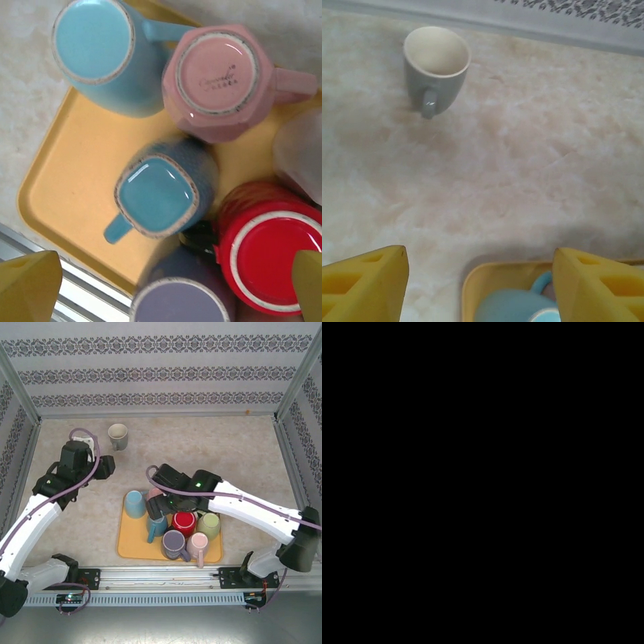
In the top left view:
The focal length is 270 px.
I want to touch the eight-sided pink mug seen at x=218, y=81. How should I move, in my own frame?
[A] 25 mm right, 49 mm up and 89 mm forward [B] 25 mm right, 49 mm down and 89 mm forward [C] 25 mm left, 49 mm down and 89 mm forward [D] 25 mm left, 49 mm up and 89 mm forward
[A]
